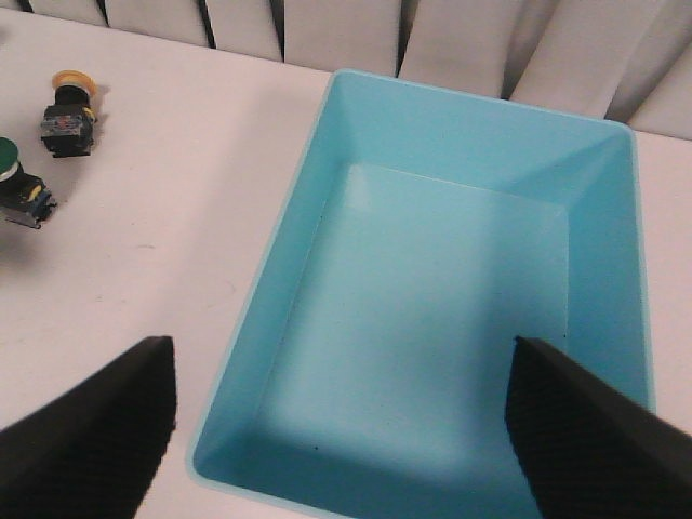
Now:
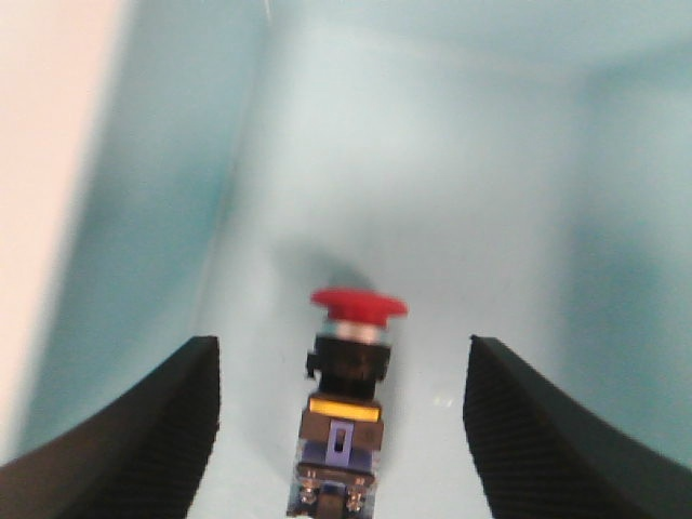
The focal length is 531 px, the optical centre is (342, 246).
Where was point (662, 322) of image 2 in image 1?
[548, 310]
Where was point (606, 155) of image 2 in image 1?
[515, 226]
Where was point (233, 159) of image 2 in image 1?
[319, 212]
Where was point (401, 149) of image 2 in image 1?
[407, 216]
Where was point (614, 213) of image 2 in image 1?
[521, 255]
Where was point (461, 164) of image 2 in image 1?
[438, 225]
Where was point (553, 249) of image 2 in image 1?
[488, 270]
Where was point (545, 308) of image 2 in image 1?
[484, 299]
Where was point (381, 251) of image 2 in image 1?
[395, 263]
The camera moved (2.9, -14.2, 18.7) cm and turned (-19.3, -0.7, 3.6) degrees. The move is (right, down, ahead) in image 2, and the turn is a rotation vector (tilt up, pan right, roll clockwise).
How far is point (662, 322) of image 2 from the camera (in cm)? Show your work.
In image 1: (548, 310)
Lens distortion: small
Corrected for the turn = (548, 310) rotated by (19.3, 0.7, -3.6) degrees = (558, 115)
Disparity in y = 115 − 322 = -207 px
Pixels from centre = 115 − 246 = -131 px
Depth = (focal length × move down − pixels from centre × move ahead) / disparity = (531 × (-14.2) − (-131) × 18.7) / (-207) = (-7540.2 − (-2449.7)) / (-207) = -5090.5 / (-207) = 24.6 cm
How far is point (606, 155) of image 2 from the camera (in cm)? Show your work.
In image 1: (515, 226)
Lens distortion: small
Corrected for the turn = (515, 226) rotated by (19.3, 0.7, -3.6) degrees = (528, 24)
Disparity in y = 24 − 155 = -131 px
Pixels from centre = 24 − 246 = -222 px
Depth = (focal length × move down − pixels from centre × move ahead) / disparity = (531 × (-14.2) − (-222) × 18.7) / (-131) = (-7540.2 − (-4151.4)) / (-131) = -3388.8 / (-131) = 25.9 cm
